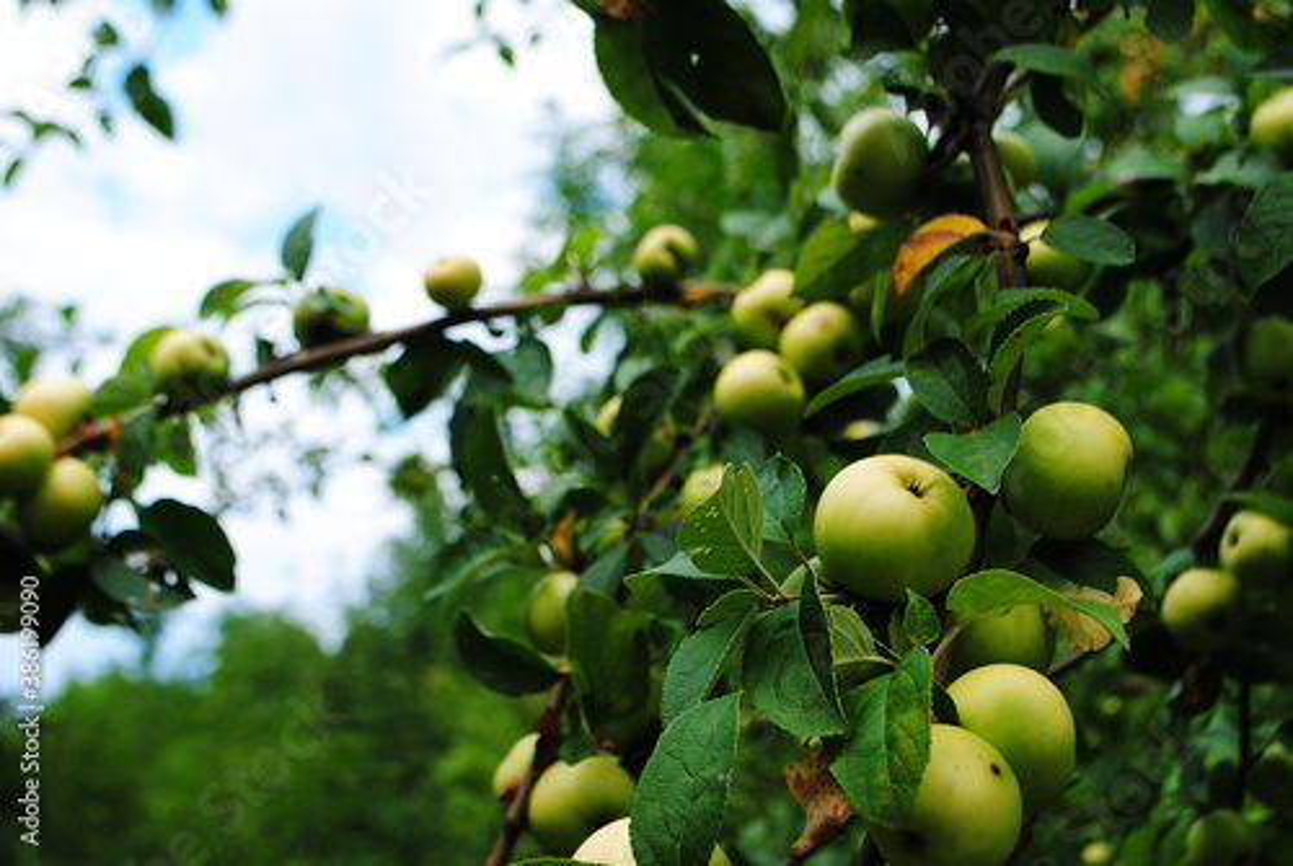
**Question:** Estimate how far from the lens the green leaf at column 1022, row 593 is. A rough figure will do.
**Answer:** Roughly 49 cm.

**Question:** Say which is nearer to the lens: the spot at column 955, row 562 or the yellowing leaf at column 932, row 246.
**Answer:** the spot at column 955, row 562

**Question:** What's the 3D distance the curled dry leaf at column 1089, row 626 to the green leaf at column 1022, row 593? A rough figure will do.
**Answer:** That's roughly 7 cm.

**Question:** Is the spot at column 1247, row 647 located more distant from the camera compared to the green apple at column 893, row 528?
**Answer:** yes

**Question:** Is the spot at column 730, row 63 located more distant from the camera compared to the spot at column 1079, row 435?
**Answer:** yes

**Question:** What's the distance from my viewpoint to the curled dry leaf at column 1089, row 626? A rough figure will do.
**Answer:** Around 54 cm.

